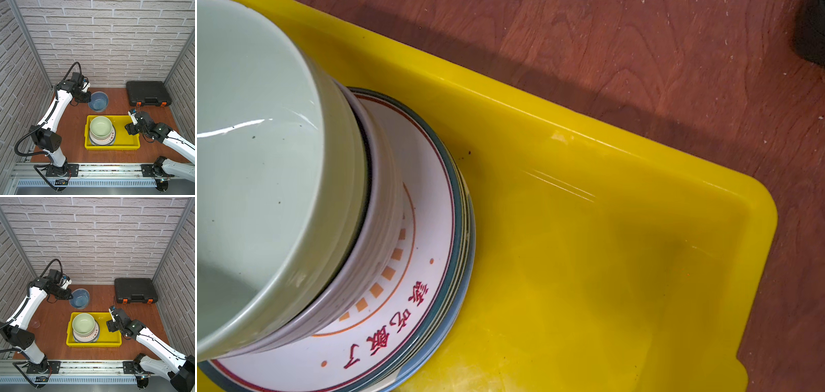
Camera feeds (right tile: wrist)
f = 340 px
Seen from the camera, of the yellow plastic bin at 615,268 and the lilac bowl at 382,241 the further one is the yellow plastic bin.
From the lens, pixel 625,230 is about twenty-five centimetres away.
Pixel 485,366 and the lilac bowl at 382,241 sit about eleven centimetres from each other.
